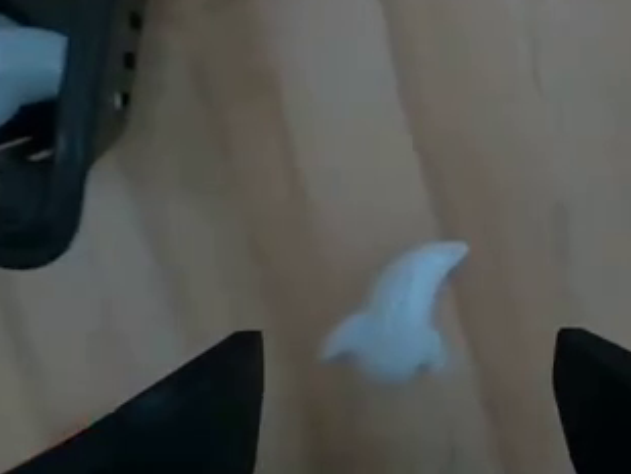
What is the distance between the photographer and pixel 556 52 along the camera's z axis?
13.0 cm

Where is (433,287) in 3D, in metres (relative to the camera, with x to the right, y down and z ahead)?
(0.025, 0.010, 0.137)

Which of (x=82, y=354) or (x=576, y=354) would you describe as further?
(x=82, y=354)

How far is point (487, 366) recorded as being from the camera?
13.9 cm

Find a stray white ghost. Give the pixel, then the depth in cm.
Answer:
[399,315], 13.8 cm

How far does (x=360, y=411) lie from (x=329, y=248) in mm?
36

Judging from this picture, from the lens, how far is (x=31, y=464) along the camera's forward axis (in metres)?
0.066

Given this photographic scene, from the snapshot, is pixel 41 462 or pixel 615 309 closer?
pixel 41 462

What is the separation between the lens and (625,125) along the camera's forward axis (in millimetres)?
131

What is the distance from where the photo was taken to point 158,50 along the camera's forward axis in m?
0.135

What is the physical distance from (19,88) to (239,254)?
0.051 meters

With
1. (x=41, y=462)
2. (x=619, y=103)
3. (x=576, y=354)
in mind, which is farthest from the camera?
(x=619, y=103)

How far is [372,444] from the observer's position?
5.62 inches

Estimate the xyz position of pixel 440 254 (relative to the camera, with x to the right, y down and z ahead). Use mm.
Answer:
(26, 4, 136)

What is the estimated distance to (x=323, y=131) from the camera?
135mm

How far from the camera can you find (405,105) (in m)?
0.133

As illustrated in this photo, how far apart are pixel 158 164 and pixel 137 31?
26mm

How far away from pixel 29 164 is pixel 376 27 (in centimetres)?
6.9
